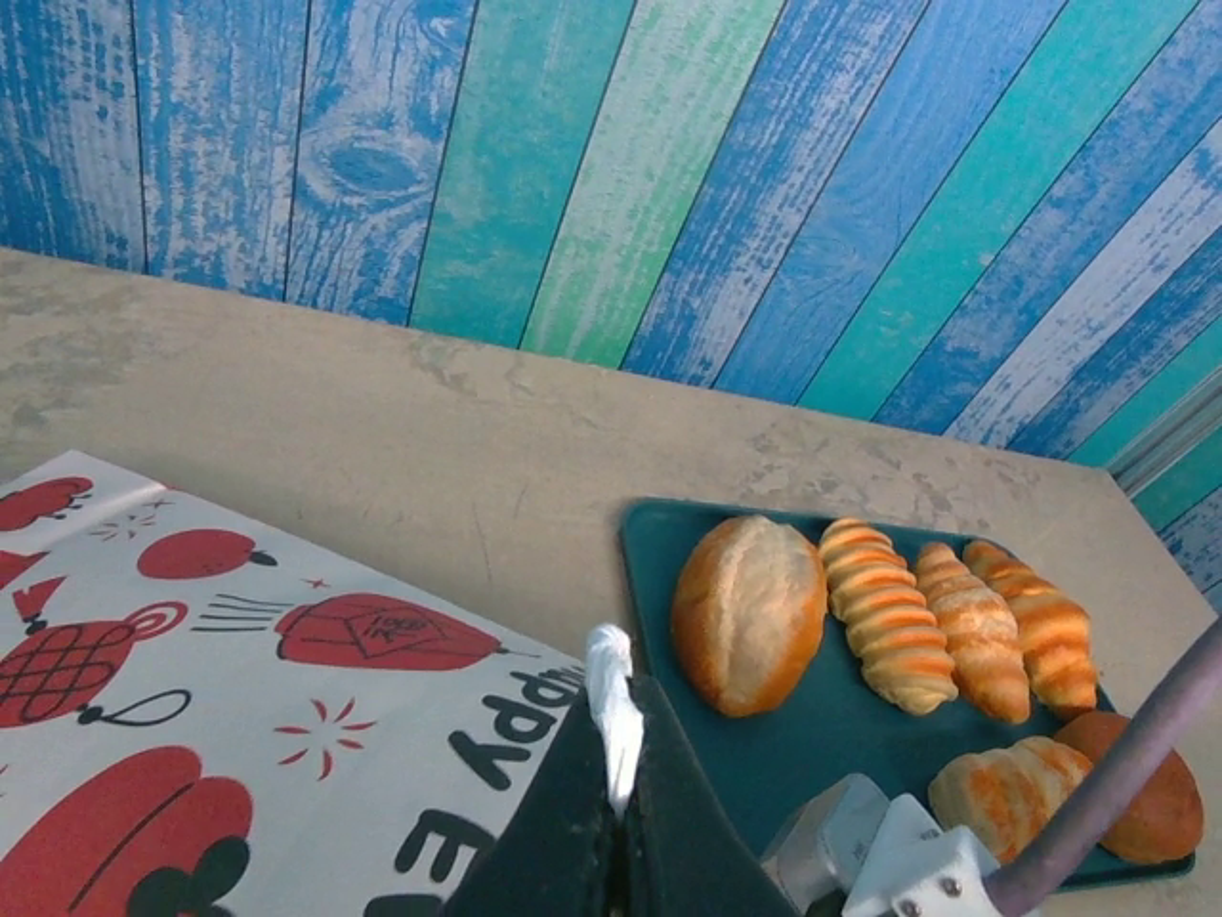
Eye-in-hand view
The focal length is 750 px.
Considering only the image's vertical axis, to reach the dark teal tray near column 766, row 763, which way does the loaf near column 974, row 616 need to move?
down

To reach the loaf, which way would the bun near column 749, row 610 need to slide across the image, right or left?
right

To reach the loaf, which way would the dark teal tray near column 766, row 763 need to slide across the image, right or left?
right

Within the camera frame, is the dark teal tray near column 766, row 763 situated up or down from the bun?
down

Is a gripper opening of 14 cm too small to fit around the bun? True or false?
False.

